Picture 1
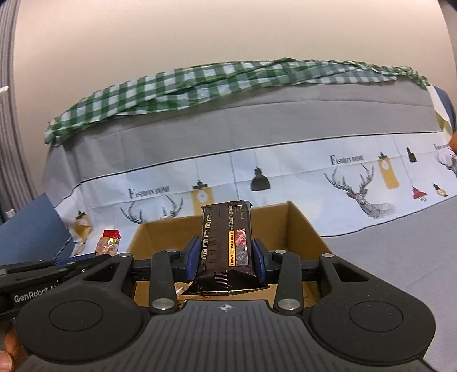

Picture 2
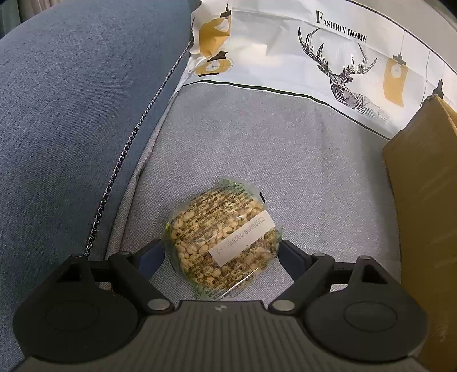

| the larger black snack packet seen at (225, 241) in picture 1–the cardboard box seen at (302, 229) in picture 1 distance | 9 inches |
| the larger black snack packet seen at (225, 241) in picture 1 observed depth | 5 inches |
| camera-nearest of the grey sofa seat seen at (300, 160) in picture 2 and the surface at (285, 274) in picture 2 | the surface at (285, 274) in picture 2 |
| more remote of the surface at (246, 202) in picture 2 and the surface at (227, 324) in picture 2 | the surface at (246, 202) in picture 2 |
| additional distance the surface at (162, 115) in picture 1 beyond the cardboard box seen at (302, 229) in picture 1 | 10 inches |
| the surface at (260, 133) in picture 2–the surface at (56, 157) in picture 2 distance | 8 inches |
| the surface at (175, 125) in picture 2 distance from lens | 9 inches |
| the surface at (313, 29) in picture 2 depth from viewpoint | 11 inches |
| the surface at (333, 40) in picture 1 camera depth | 24 inches |
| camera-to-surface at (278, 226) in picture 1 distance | 15 inches |
